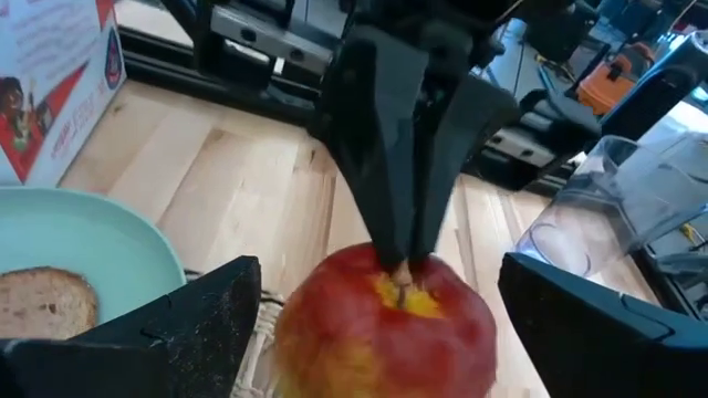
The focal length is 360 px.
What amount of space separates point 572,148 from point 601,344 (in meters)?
0.14

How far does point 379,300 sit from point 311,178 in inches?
10.67

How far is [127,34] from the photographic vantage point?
405mm

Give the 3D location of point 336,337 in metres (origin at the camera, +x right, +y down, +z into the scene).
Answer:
(-0.004, 0.037, 0.099)

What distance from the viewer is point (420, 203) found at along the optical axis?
126mm

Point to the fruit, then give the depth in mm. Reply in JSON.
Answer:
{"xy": [386, 321], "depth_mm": 101}

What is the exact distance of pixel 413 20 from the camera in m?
0.15

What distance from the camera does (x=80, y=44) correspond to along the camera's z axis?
27.5 cm

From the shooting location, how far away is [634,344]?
0.205ft

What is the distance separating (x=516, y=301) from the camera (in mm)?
98

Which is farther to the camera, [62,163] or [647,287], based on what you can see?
[647,287]

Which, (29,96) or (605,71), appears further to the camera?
(605,71)

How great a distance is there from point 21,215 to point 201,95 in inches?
8.67

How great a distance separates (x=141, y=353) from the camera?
0.05 m

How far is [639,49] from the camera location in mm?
2851

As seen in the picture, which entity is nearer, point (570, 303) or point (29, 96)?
point (570, 303)

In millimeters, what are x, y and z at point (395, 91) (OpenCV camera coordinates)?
(17, -41, 133)

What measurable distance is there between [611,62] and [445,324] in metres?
3.75
